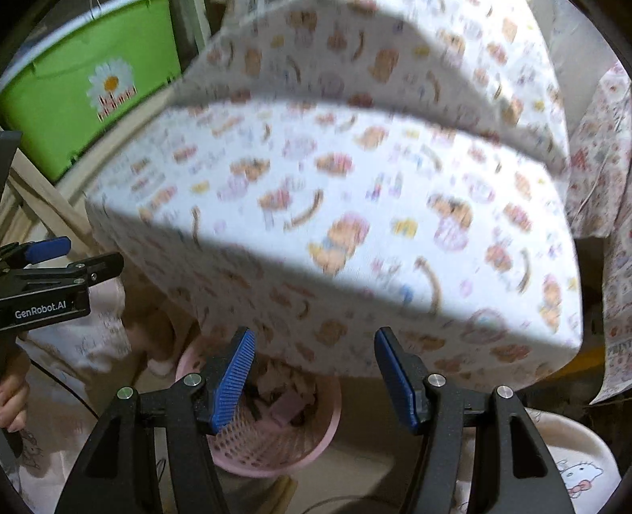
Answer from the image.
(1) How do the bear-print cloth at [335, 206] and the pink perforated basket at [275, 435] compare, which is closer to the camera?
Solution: the bear-print cloth
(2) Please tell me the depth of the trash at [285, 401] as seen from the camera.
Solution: 17.4 inches
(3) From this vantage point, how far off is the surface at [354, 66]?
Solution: 8.5 inches
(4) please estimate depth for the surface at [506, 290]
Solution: 4.9 inches
